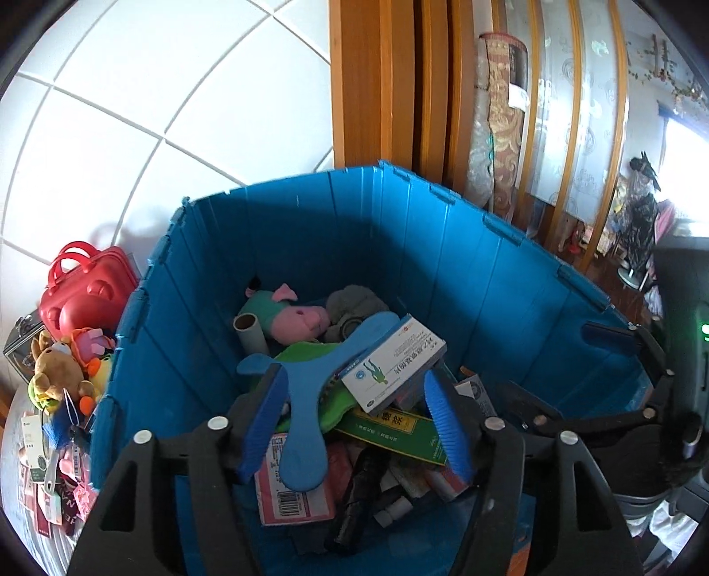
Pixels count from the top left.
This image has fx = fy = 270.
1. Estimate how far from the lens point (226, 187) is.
~60.5 centimeters
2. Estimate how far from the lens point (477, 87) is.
~67.6 centimeters
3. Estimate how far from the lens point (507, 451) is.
~6.2 centimeters
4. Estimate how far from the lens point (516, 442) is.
~6.4 centimeters
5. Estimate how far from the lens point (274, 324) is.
~48.6 centimeters
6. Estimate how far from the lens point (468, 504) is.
~26.7 centimeters
